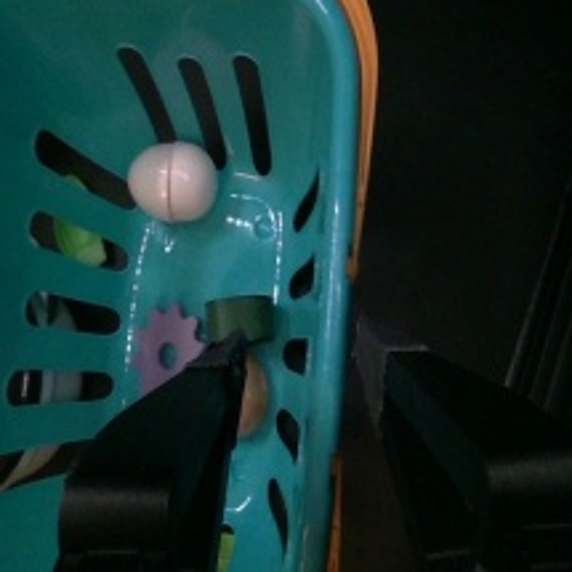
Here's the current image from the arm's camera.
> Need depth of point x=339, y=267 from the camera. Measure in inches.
5.1
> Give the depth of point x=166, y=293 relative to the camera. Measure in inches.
10.6
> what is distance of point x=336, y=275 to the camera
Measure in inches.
5.1
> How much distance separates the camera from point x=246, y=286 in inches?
10.5
